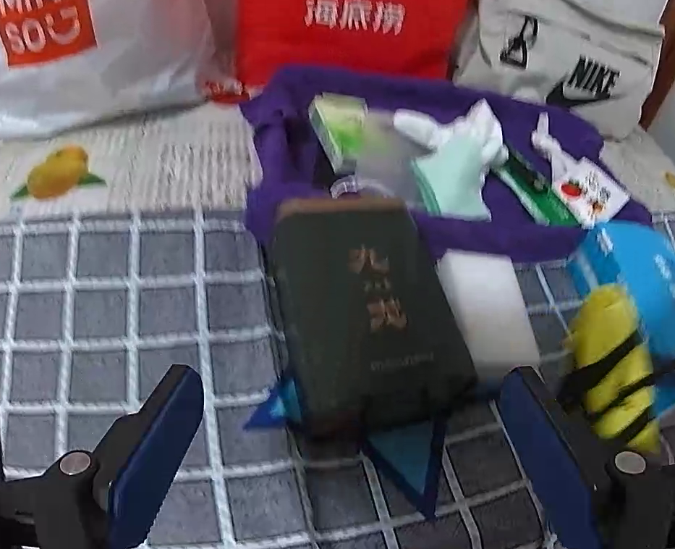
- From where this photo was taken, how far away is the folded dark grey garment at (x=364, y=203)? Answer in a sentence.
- I can't answer that: there isn't a folded dark grey garment in the photo.
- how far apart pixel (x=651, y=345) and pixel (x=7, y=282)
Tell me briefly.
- approx 41.9 cm
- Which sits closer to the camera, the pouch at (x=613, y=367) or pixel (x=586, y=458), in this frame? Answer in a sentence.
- I'd say pixel (x=586, y=458).
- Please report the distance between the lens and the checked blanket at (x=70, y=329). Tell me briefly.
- 23.0 cm or so.
